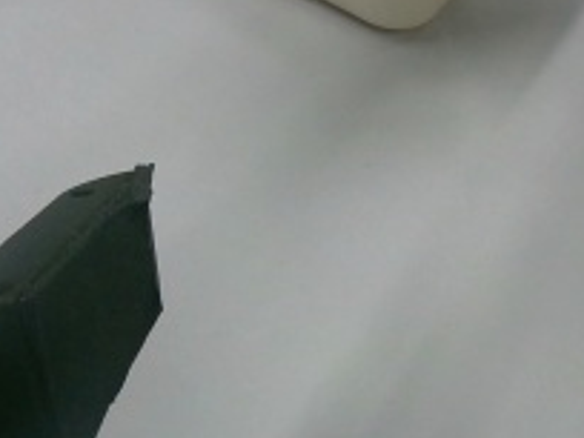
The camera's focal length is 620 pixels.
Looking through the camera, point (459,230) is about 0.22 metres away.
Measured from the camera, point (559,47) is 0.28 metres away.
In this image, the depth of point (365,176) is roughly 0.23 metres.
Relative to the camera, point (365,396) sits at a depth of 0.18 metres.
